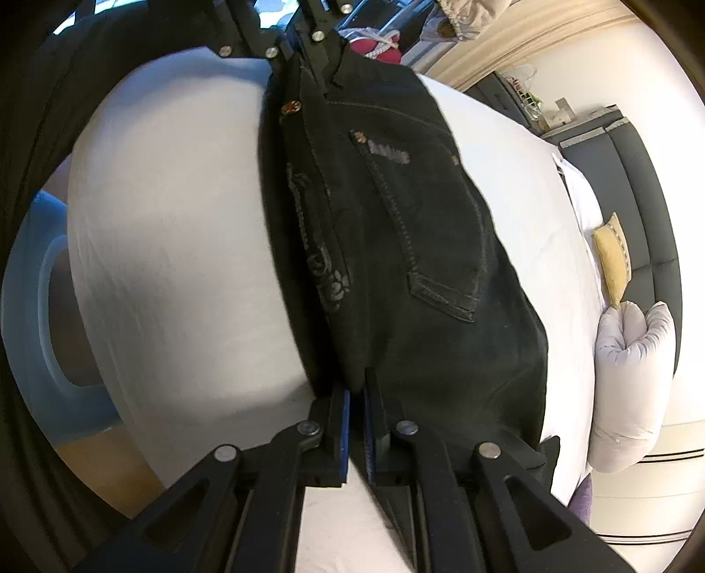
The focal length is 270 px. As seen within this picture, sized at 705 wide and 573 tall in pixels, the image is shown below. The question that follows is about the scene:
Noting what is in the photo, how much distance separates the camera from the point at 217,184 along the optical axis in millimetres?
127

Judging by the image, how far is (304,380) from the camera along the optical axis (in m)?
0.138

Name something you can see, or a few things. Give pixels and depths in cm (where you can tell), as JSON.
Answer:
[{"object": "cushion", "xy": [611, 259]}, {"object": "jeans", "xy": [395, 246], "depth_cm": 17.4}]

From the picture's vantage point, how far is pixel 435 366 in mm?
179

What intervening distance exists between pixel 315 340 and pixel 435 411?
100 mm

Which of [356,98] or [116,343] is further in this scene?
[356,98]

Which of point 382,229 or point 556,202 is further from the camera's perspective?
point 556,202

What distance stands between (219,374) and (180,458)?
0.050m

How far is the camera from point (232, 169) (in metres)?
0.132

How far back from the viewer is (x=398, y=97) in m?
0.197

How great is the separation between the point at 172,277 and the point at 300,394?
0.290 ft

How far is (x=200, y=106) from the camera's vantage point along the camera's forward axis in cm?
12.3

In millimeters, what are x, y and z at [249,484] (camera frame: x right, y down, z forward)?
(-28, 50, 60)

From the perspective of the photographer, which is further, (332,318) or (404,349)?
(404,349)

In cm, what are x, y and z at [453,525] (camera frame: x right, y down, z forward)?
(2.2, 4.7, 4.0)

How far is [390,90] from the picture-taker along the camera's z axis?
19.4cm

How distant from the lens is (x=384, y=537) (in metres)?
0.150

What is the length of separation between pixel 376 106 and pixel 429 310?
0.172 metres
